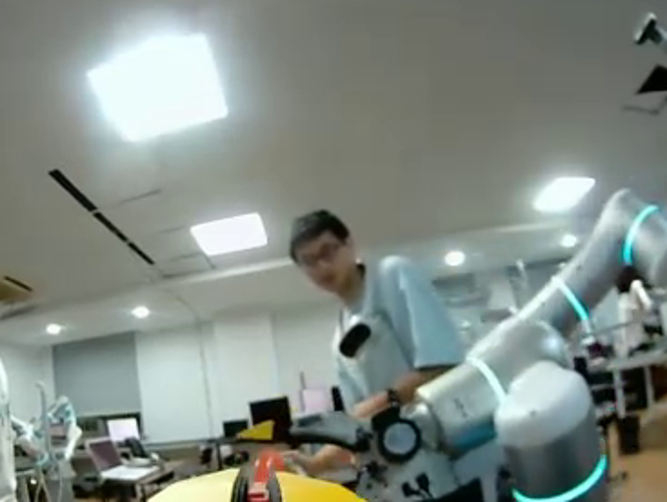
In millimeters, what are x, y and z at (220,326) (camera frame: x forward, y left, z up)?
(5000, 1522, -1017)

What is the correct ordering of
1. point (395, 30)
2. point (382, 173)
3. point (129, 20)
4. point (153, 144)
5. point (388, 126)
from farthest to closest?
point (382, 173) → point (388, 126) → point (153, 144) → point (395, 30) → point (129, 20)

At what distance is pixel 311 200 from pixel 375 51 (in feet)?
4.947

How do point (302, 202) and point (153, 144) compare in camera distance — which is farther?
point (302, 202)

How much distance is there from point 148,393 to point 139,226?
9.832ft

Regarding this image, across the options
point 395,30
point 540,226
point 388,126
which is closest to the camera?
point 395,30

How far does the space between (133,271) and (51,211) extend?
135.1cm

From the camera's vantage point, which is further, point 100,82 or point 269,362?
point 269,362

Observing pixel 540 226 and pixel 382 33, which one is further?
pixel 540 226

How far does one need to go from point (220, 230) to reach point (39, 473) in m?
2.466

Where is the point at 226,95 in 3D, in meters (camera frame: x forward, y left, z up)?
(1.912, 0.539, 0.857)

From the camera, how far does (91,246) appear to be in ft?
9.218

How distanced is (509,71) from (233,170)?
197.8cm

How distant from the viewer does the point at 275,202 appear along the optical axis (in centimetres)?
304.1

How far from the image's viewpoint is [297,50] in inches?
69.14

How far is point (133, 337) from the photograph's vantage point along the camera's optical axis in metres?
4.830

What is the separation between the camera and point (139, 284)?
3.728 metres

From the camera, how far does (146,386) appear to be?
4.618 meters

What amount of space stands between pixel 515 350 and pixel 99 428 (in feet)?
19.014

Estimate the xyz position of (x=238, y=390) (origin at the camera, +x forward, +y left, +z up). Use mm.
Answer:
(4738, 1222, -1832)

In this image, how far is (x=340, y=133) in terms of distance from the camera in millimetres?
2461

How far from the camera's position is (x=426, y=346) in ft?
2.820

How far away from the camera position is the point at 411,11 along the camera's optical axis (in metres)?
1.650
